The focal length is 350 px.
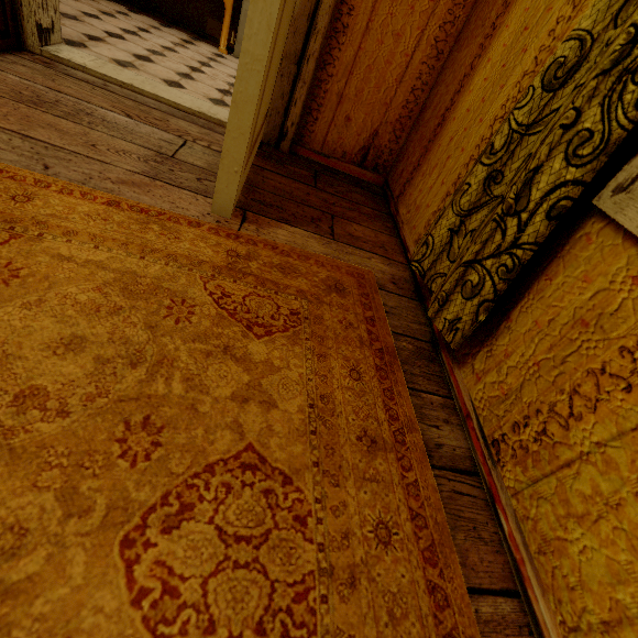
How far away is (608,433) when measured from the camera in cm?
65

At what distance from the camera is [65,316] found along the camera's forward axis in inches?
30.4

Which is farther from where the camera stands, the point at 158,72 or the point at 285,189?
the point at 158,72

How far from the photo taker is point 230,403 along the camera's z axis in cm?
77

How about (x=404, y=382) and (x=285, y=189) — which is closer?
(x=404, y=382)

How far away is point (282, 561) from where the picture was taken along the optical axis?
60 centimetres

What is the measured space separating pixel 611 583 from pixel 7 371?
1116 millimetres

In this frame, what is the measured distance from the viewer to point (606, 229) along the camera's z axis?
2.47ft

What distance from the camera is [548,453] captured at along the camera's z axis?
0.75 m

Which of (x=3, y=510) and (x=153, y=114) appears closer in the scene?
(x=3, y=510)

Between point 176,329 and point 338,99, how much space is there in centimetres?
169

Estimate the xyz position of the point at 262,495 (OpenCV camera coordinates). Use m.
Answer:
(-0.11, 0.33, 0.66)

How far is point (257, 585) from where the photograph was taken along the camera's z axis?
56cm

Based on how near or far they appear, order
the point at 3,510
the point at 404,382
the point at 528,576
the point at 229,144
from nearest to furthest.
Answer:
1. the point at 3,510
2. the point at 528,576
3. the point at 404,382
4. the point at 229,144

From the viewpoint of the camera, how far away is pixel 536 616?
0.69m

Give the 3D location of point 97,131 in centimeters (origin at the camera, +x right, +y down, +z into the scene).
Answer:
(-90, -76, 143)

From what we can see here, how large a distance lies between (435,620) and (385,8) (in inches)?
89.4

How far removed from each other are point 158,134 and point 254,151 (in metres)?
0.44

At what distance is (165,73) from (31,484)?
2605 mm

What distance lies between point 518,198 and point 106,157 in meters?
1.40

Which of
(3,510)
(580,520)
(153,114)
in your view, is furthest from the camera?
(153,114)

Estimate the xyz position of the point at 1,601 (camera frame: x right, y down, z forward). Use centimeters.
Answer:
(-41, 36, 46)

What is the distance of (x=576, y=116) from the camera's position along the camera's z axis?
74 cm
